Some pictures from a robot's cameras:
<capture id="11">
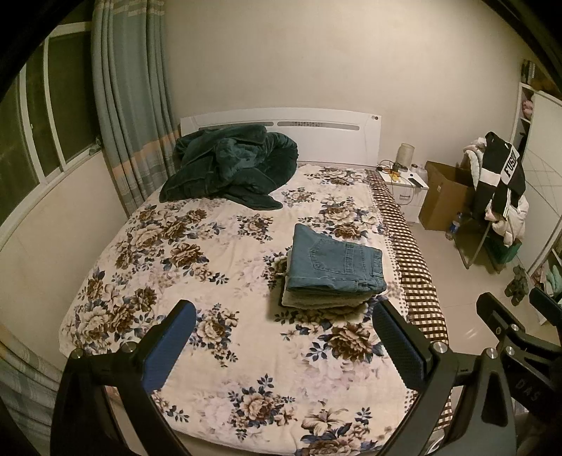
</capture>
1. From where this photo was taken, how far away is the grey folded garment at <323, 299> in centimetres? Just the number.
72
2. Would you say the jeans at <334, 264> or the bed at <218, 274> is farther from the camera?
bed
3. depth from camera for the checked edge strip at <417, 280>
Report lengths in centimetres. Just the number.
91
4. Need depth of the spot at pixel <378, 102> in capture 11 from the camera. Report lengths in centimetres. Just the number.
160
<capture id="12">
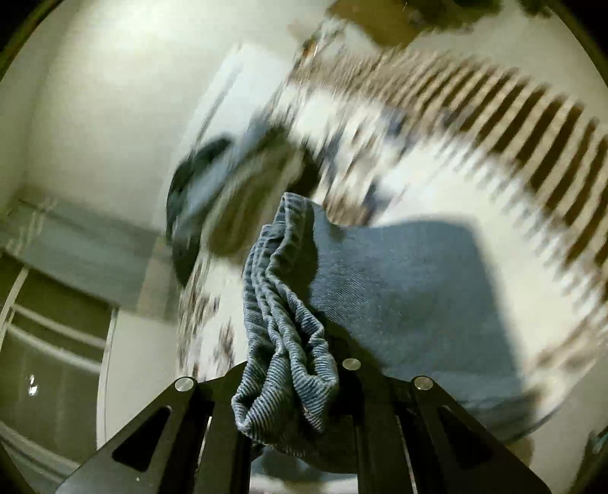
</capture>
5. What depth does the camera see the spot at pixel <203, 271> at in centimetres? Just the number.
106
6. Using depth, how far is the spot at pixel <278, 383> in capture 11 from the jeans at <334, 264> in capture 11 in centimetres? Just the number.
48
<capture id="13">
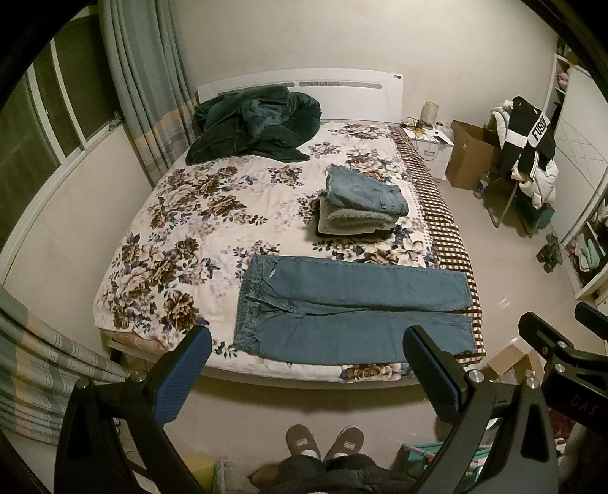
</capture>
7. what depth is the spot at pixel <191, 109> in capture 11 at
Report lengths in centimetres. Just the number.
177
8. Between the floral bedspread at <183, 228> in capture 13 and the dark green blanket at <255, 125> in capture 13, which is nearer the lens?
floral bedspread
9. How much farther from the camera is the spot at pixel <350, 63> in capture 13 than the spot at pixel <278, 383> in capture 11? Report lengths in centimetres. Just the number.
92
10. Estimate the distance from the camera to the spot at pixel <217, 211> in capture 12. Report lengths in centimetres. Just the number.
44
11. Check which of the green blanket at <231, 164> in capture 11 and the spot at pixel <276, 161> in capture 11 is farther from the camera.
spot at pixel <276, 161> in capture 11
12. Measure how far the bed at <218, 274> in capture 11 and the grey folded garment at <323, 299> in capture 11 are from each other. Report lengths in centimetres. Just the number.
52
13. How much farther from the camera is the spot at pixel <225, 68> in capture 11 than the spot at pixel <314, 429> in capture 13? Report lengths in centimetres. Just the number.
55
